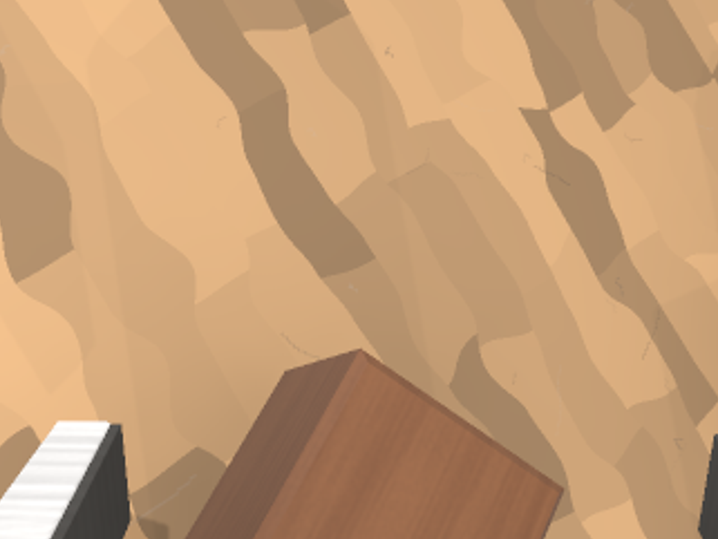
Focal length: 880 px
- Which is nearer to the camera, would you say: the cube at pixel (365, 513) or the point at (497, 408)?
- The cube at pixel (365, 513) is nearer.
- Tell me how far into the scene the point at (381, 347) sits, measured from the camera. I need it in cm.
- Close to 14.6 cm.
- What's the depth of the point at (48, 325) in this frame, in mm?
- Around 128 mm.
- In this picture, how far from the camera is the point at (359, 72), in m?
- 0.155 m or so.
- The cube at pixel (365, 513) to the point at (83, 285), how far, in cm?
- 5.5 cm or so.
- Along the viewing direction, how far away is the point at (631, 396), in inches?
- Roughly 6.4 in.
